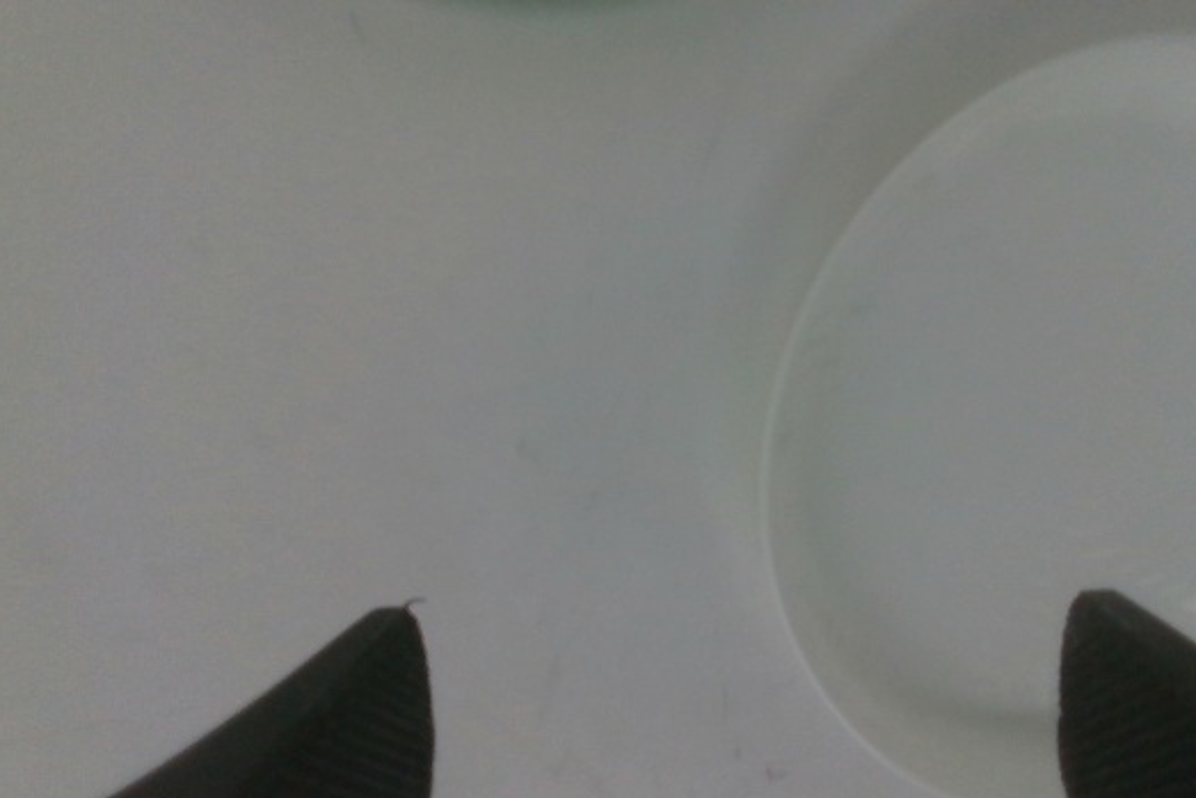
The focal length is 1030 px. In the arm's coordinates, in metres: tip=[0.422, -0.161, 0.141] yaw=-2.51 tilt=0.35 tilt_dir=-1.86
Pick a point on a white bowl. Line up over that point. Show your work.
White bowl: pixel (1123, 435)
Going straight down, the gripper lands at: (588, 462)
Gap right in the picture ≈ 0.132 m
Gap up in the picture ≈ -0.005 m (as if seen from straight overhead; perspective puts the point's pixel above the landing spot)
Picture right, in the arm's axes = (cos(yaw), sin(yaw)) = (cos(-2.51), sin(-2.51)) = (-0.807, -0.590)
Picture up, in the arm's axes = (-sin(yaw), cos(yaw)) = (0.590, -0.807)
Move = gap right × picture right + gap up × picture up = 0.132 × (-0.807, -0.590) + (-0.005) × (0.590, -0.807) = (-0.109, -0.074) m
Target = tip + move = (0.422, -0.161) + (-0.109, -0.074) = (0.313, -0.235) m
Length of the move = √((-0.109)² + (-0.074)²) = 0.132 m
Lined up already (within 0.02 m)? 0.132 ≥ 0.02, so no
